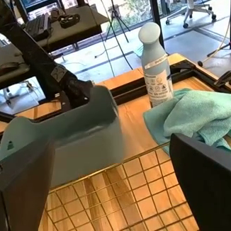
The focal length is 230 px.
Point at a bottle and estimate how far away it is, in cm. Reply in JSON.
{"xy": [154, 65], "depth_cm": 49.7}
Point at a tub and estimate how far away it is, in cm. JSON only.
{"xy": [68, 135], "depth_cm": 63.5}
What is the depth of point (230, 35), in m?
2.421
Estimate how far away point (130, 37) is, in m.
3.566
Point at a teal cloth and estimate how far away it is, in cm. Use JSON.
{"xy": [205, 114], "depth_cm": 46.2}
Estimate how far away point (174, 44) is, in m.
3.005
